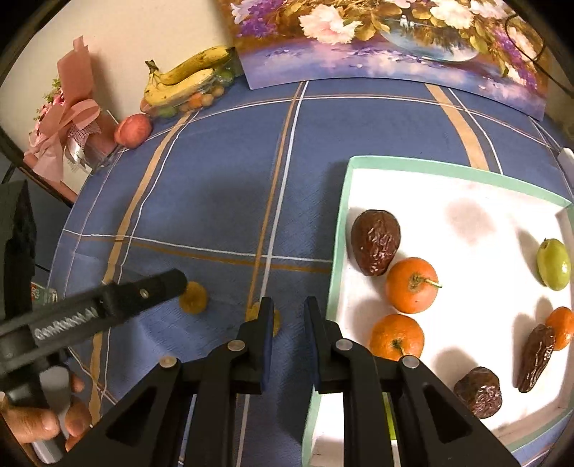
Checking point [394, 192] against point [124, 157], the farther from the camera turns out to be point [124, 157].
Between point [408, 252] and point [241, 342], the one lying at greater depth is point [408, 252].
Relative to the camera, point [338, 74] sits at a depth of 25.6 cm.
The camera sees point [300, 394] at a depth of 12.9 cm.
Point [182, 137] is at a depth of 29.6 cm.
